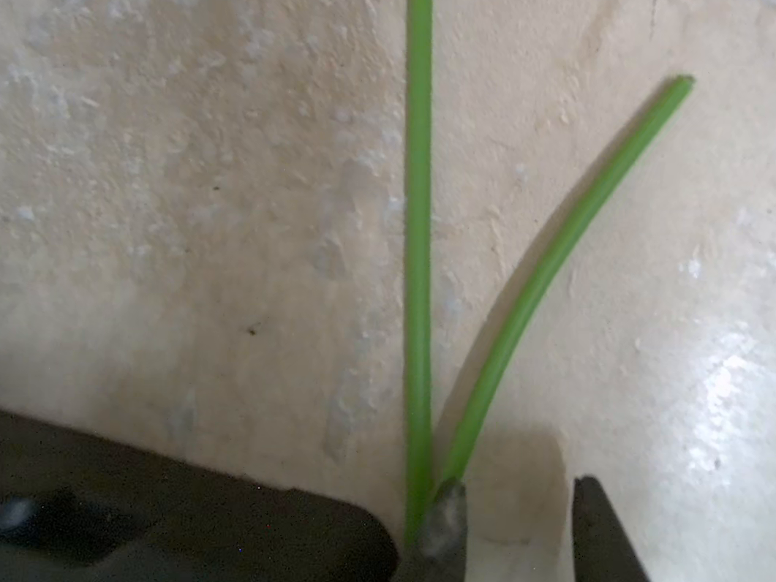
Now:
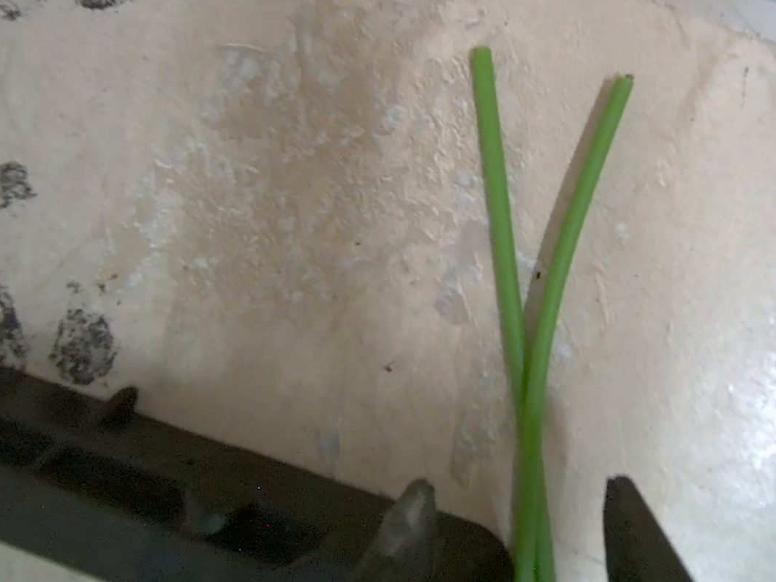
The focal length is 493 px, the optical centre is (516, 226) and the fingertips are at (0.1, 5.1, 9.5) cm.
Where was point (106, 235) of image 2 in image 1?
out of view
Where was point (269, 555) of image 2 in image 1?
[78, 552]
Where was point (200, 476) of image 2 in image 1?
[2, 463]
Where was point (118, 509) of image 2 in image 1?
out of view
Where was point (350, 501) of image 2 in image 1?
[199, 485]
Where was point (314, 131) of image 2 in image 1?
[166, 58]
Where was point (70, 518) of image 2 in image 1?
out of view
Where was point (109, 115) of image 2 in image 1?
out of view
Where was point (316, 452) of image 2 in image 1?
[164, 431]
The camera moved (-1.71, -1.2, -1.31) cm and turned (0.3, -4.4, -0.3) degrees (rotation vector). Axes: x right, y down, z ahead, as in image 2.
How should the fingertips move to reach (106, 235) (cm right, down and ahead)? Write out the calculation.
Match in image 1: out of view, so can't triangulate
Depth ~ 13.4 cm
Right of the camera = (x - centre x) * depth / focal length = (106 - 516) * 13.4 / 493 = -11.1 cm
Down from the camera = (y - centre y) * depth / focal length = (235 - 226) * 13.4 / 493 = 0.2 cm
Offset = (right, down, depth) - fingertips = (-11.1, 0.2, 13.4) - (0.1, 5.1, 9.5) = (-11.2, -4.9, 3.9) cm
If I closed now, would that point be between the fingertips? no
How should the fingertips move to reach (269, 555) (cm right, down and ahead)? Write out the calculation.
Match in image 1: (78, 552)
Lens distortion: small
Without the rotation = (78, 552) rotated by (-0.3, 4.4, 0.3) degrees = (139, 533)
Parallax in x = 139 - 269 = -130 px
Pixels from centre = 139 - 516 = -377 px
Depth = (focal length * move right - pixels from centre * move ahead) / parallax = (493 * (-1.71) - (-377) * (-1.31)) / (-130) = (-843.03 - 493.87) / (-130) = -1336.9 / (-130) = 10.3 cm
Right of the camera ~ -5.2 cm
Down from the camera ~ 6.4 cm
Offset = (right, down, depth) - fingertips = (-5.2, 6.4, 10.3) - (0.1, 5.1, 9.5) = (-5.3, 1.3, 0.8) cm
If I closed now, would that point be between the fingertips? no
